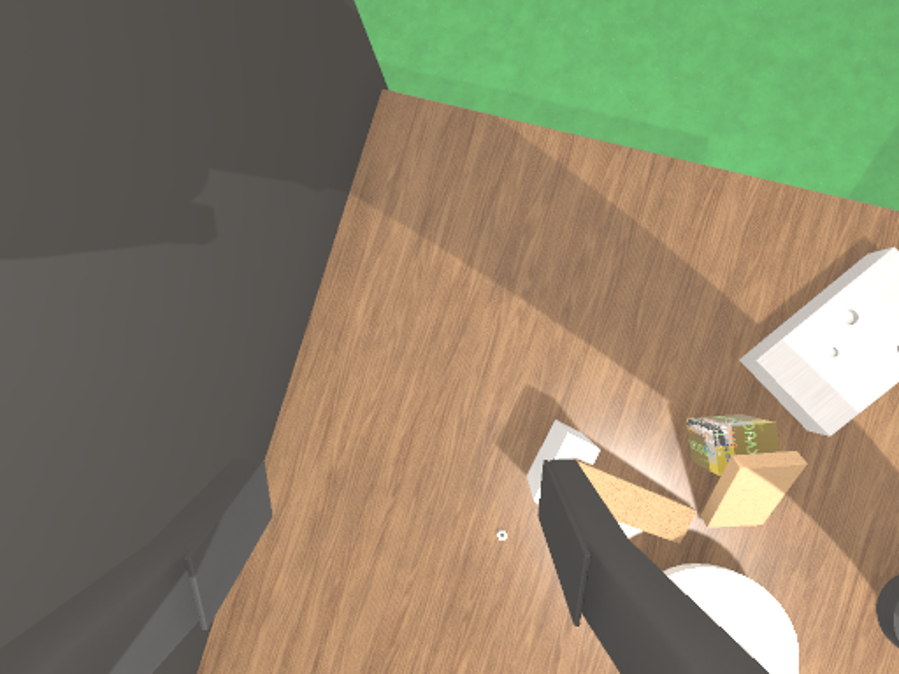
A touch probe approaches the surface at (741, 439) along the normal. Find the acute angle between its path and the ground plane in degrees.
90
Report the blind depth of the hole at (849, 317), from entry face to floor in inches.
0.2
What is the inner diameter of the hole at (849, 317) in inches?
0.6
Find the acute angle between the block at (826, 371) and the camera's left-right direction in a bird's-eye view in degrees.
41
